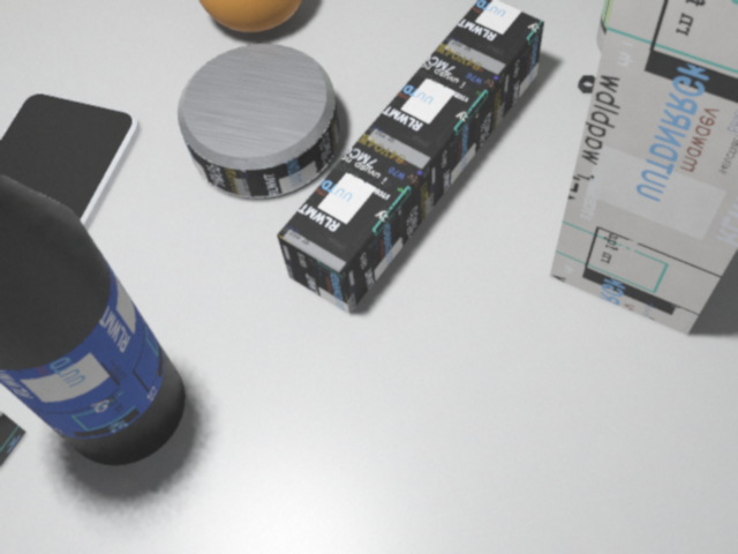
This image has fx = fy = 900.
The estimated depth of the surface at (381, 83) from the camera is 52.1 cm.
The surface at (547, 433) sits 41.5 cm from the camera.
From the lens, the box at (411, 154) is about 44.2 cm away.
